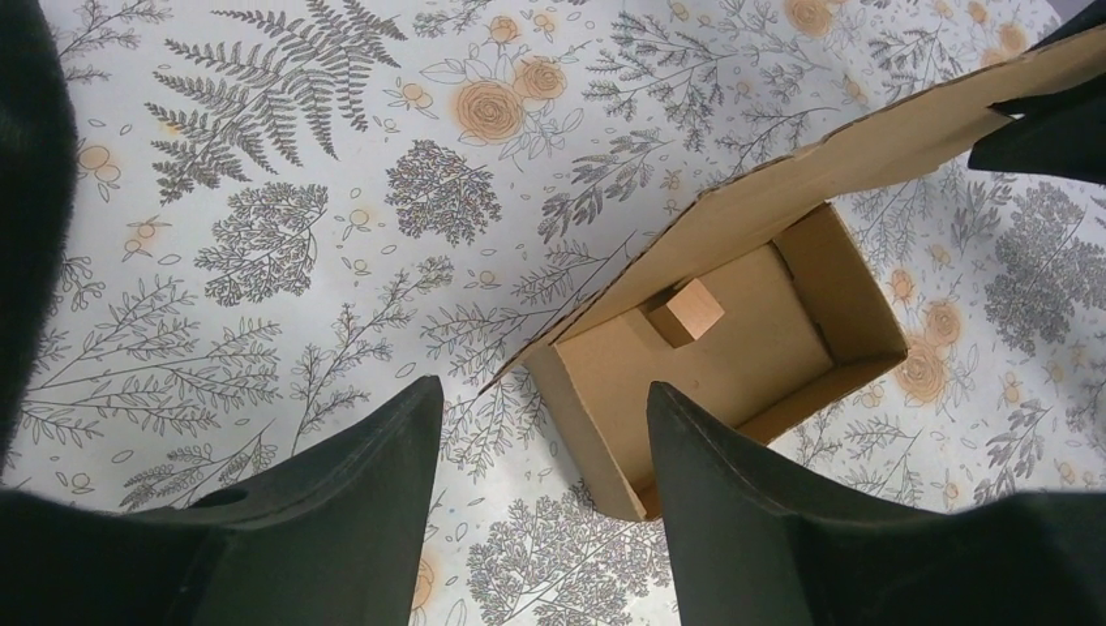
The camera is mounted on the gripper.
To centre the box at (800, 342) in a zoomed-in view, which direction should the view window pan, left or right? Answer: right
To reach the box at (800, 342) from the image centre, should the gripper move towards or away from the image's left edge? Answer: away from
